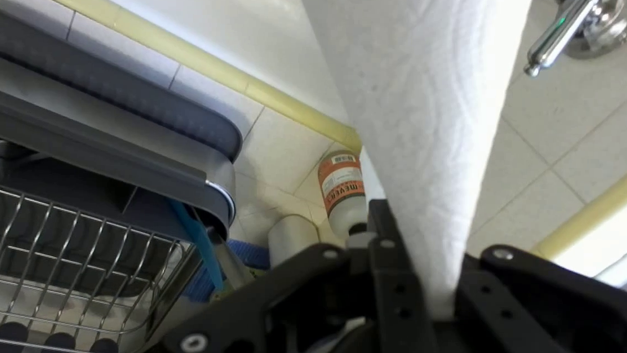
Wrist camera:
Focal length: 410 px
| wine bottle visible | no |
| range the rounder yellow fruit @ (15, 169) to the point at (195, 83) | not in the image |
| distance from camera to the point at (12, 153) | 32.5 cm |
